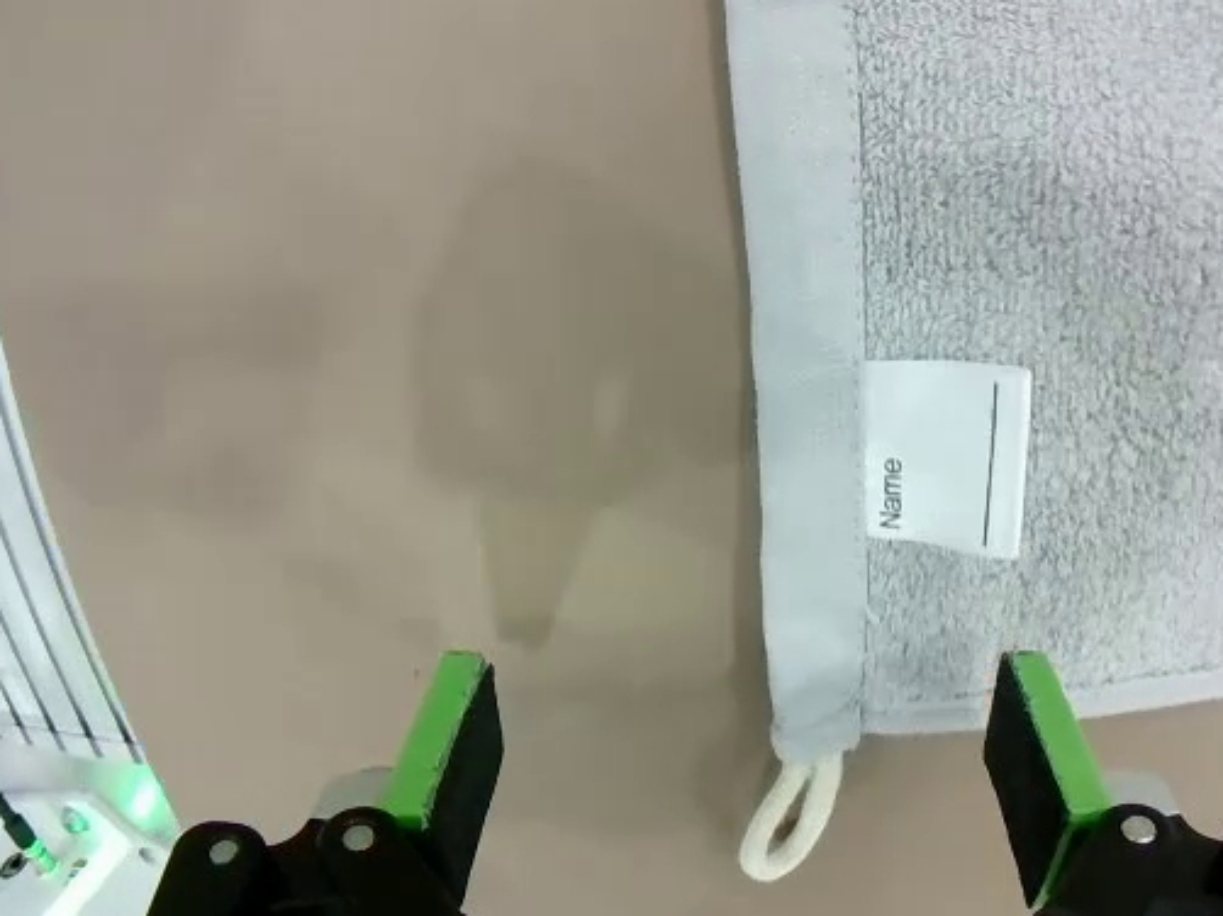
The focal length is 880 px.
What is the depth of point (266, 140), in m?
0.12
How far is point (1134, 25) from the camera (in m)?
0.12
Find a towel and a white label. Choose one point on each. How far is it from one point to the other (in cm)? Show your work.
Towel: pixel (1114, 125), depth ≈ 12.0 cm
White label: pixel (946, 422), depth ≈ 13.8 cm
Difference across the image ≈ 5.2 cm
Depth difference = 13.8 − 12.0 = 1.8 cm
Distance = √(difference across the image² + depth difference²) = √(5.2² + 1.8²) = 5.5 cm
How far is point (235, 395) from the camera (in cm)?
14.0
